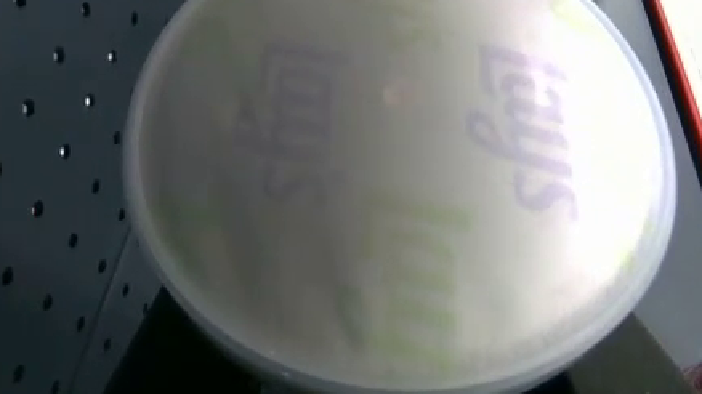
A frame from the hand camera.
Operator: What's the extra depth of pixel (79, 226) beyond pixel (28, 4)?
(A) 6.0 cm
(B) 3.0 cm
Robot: B
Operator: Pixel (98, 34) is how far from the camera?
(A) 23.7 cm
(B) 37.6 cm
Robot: A
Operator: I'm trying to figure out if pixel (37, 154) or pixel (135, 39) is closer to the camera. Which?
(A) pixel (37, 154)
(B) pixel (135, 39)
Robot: A
